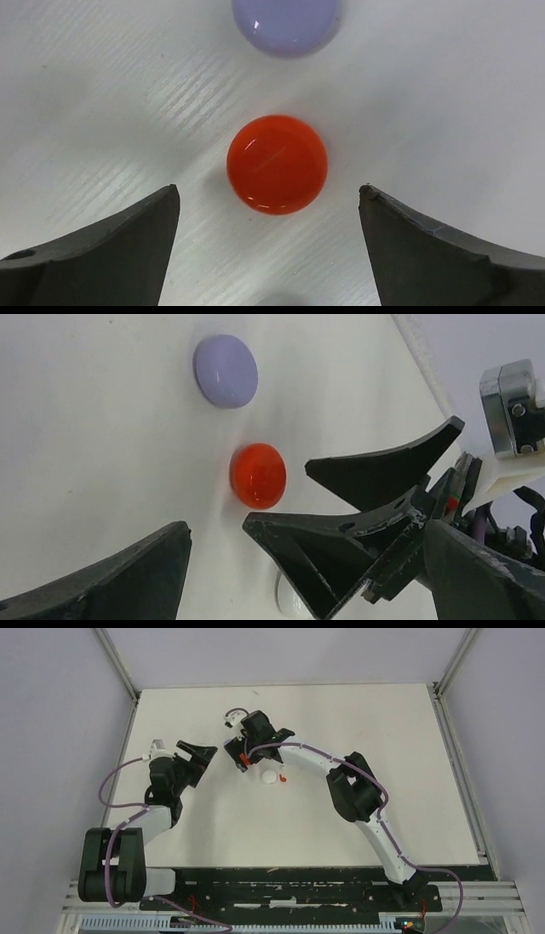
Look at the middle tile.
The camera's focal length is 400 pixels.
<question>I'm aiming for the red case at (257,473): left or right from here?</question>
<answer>left</answer>
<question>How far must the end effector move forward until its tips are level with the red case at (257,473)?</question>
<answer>10.6 cm</answer>
